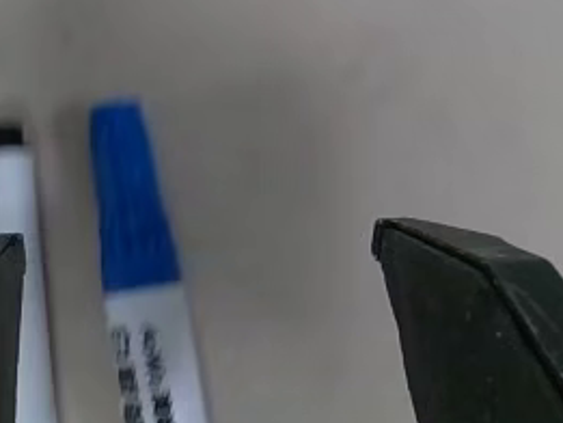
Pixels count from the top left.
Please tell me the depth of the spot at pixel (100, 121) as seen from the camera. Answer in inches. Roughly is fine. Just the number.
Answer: 6
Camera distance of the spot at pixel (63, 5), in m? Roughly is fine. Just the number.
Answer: 0.16
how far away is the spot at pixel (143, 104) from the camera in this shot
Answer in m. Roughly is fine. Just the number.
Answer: 0.16
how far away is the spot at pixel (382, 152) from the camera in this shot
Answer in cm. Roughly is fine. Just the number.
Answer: 16
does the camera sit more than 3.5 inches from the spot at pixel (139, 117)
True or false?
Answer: True
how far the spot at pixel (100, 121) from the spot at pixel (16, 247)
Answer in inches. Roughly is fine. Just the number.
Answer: 2
